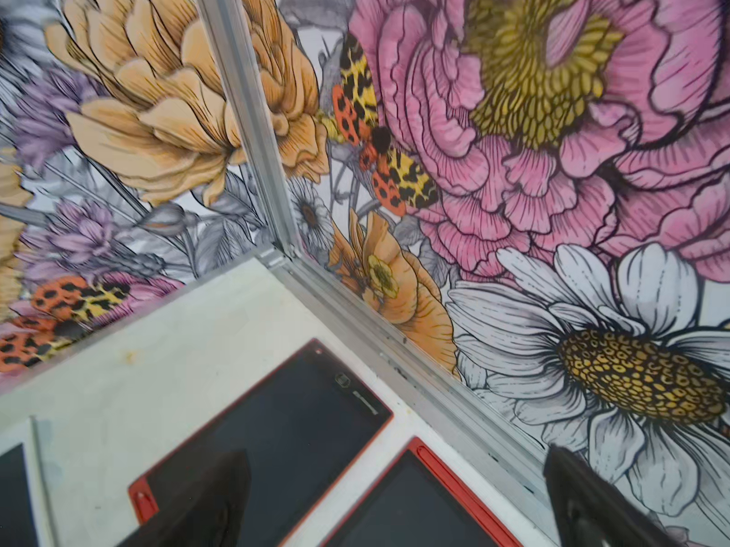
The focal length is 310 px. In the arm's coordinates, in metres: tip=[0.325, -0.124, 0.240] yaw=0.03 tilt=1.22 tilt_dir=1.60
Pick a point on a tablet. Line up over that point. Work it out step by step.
Tablet: at (309, 416)
Where the gripper would land: below the image
Error right in the image ≈ -0.101 m
Error up in the image ≈ 0.111 m
Image right, in the arm's axes = (cos(yaw), sin(yaw)) = (cos(0.03), sin(0.03)) = (1.000, 0.030)
Image up, in the arm's axes = (-sin(yaw), cos(yaw)) = (-0.030, 1.000)
Move = error right · image right + error up · image up = -0.101 · (1.000, 0.030) + 0.111 · (-0.030, 1.000) = (-0.104, 0.108) m
New position = tip + move = (0.325, -0.124) + (-0.104, 0.108) = (0.221, -0.016) m
Distance to move = √((-0.104)² + 0.108²) = 0.150 m
Lined up before moving (within 0.02 m)? 0.150 ≥ 0.02, so no
